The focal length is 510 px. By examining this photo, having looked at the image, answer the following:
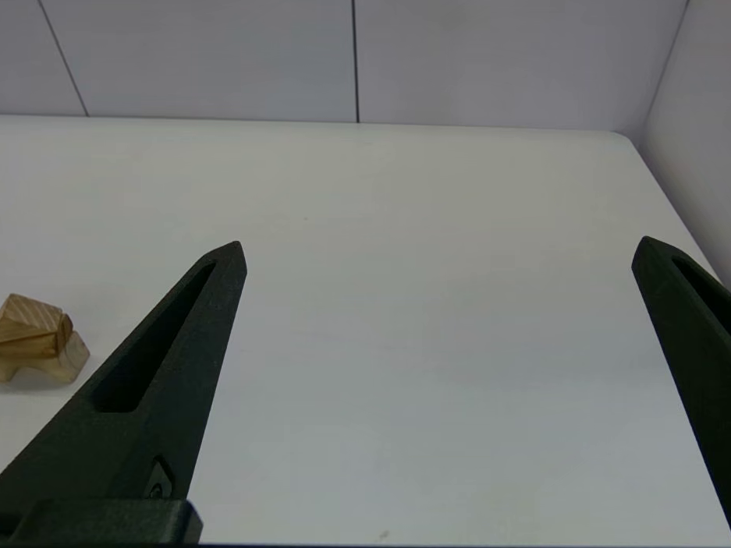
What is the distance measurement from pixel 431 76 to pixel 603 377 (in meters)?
0.452

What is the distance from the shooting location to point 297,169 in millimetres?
627

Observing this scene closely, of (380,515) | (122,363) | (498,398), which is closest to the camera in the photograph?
(122,363)

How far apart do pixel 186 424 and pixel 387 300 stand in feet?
1.176

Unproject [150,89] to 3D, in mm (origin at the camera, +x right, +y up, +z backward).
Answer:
(-295, 255, -709)

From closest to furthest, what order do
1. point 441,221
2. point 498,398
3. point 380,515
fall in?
point 380,515 → point 498,398 → point 441,221

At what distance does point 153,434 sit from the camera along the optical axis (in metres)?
0.078

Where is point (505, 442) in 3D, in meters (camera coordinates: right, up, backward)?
(0.093, -0.112, -0.331)

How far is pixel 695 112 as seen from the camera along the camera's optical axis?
0.542 metres

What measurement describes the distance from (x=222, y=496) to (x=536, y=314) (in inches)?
10.88

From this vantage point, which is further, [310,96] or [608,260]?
[310,96]

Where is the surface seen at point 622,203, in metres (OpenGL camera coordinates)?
(0.288, 0.078, -0.547)

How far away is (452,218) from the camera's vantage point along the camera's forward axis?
537mm

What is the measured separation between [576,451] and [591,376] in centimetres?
6.8

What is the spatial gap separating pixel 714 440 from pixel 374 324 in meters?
0.338

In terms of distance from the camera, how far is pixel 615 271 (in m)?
0.459

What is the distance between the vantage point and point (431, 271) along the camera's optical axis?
47.1 cm

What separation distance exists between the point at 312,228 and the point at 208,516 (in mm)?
300

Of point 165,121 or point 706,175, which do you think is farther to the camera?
point 165,121

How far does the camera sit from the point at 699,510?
11.38 inches

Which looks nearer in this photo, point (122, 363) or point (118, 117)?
point (122, 363)

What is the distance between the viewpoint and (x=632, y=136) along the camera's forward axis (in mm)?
681

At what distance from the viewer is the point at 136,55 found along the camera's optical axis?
680mm
